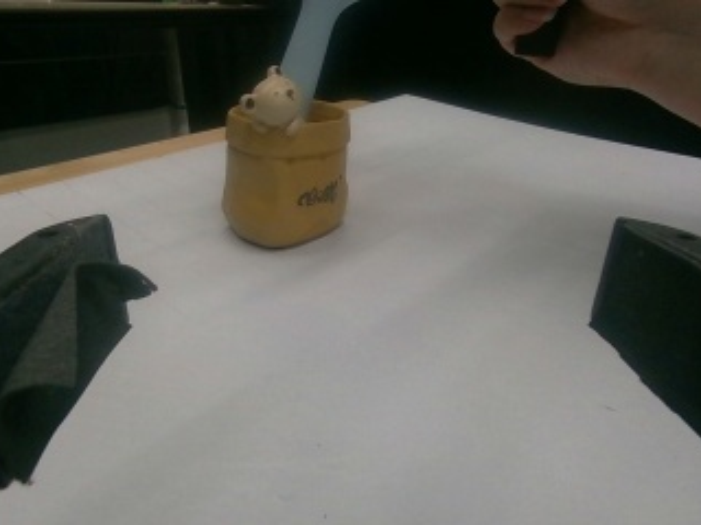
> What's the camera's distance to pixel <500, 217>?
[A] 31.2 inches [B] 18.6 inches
B
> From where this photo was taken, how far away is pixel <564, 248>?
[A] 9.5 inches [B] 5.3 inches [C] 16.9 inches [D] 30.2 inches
C
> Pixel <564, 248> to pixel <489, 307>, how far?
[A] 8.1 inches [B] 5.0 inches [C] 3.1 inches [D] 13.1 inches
B
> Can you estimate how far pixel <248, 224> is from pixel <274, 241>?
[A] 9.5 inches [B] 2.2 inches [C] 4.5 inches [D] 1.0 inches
D
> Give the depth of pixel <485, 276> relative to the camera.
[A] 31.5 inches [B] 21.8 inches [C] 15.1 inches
C
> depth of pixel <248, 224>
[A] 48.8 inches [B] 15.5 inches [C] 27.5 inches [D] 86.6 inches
B
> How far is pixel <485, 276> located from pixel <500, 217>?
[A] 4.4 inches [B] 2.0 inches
A
